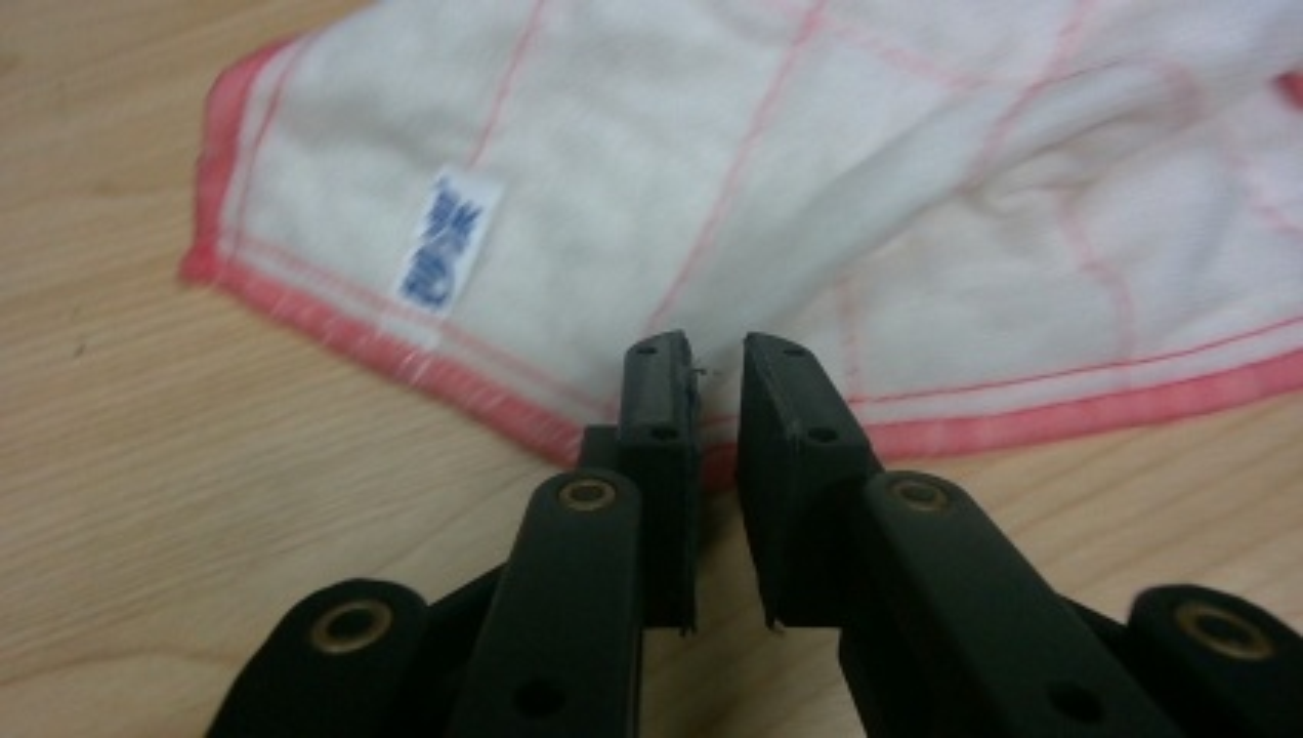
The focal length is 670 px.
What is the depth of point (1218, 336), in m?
0.122
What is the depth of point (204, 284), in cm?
13.4
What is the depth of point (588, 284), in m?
0.113
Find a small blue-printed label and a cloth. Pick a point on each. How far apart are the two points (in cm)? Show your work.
Small blue-printed label: pixel (468, 192), depth ≈ 12.4 cm
Cloth: pixel (966, 192), depth ≈ 12.3 cm
Difference across the image ≈ 9.2 cm
Depth difference = 12.4 − 12.3 = 0.1 cm
Distance = √(difference across the image² + depth difference²) = √(9.2² + 0.1²) = 9.2 cm
